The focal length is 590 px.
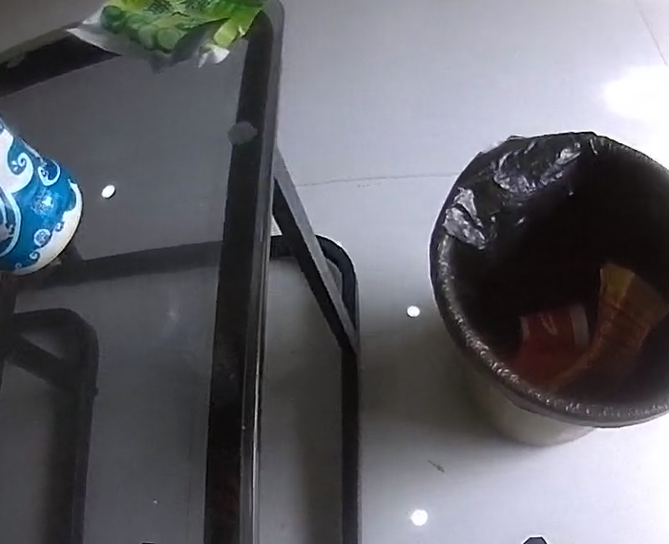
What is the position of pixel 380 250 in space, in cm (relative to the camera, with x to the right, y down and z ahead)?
(6.4, -3.1, 82.4)

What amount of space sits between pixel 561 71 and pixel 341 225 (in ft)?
1.613

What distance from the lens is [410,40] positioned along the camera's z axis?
3.349ft

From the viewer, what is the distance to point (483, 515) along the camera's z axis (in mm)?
638

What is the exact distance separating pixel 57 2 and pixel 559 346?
4.958 ft

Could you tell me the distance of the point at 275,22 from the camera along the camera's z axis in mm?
417

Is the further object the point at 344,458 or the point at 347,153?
the point at 347,153

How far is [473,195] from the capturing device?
511 mm

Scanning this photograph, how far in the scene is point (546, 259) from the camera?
615 millimetres

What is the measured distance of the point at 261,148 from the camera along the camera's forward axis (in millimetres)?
360

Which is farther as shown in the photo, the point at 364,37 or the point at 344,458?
the point at 364,37

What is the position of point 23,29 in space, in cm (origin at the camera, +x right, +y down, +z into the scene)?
(-83.0, -71.1, 135.5)

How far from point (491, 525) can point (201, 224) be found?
506 millimetres

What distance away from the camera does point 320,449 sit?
0.710 metres

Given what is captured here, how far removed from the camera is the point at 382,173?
0.887 metres

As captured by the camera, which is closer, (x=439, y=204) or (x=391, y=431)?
(x=391, y=431)

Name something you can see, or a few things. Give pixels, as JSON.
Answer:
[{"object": "bin", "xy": [585, 288]}, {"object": "glass table", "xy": [241, 288]}]

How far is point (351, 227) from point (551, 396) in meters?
0.482
